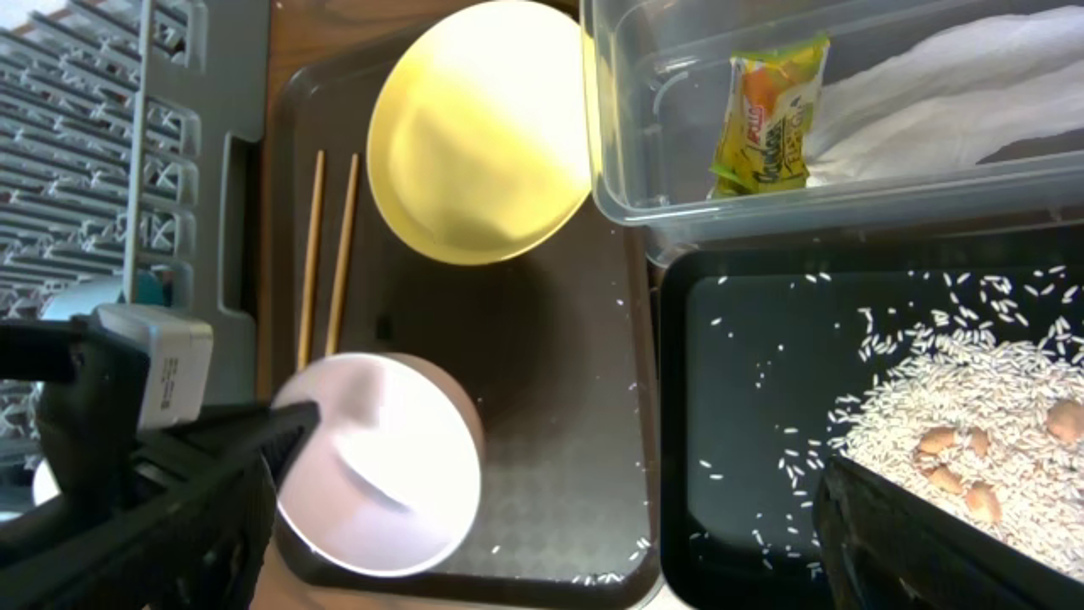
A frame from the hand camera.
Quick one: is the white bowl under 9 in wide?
yes
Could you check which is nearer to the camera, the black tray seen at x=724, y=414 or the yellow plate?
the black tray
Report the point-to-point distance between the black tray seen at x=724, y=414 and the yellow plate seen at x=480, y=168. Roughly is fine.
9 in
